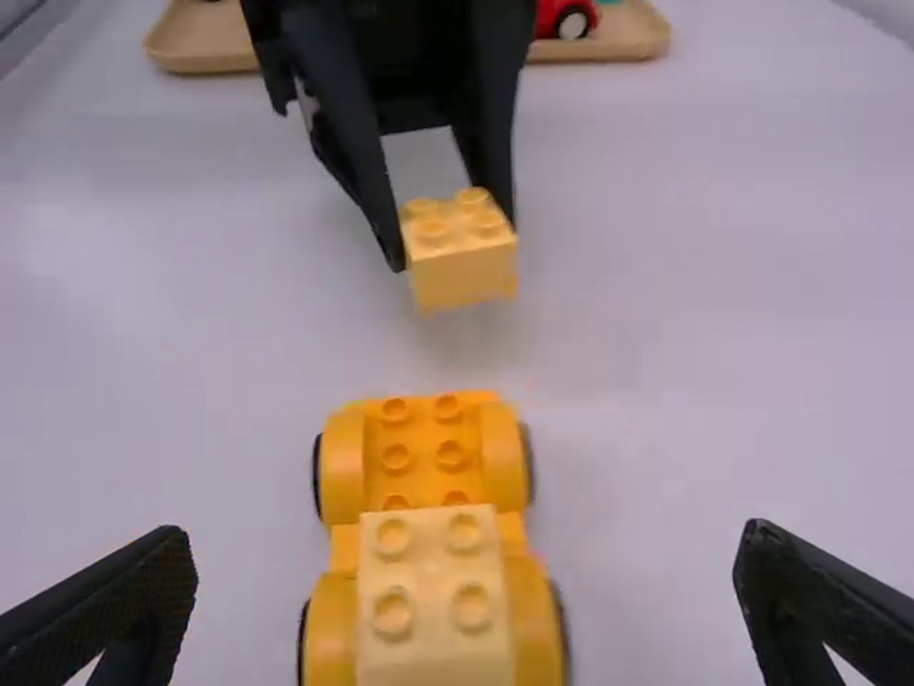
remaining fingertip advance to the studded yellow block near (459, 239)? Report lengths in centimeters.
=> 9.0 centimeters
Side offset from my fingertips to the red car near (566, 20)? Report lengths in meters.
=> right 0.074 meters
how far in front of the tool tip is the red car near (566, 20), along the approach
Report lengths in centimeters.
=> 39.0 centimeters
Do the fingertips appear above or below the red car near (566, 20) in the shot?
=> below
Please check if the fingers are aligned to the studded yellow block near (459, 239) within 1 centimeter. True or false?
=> false
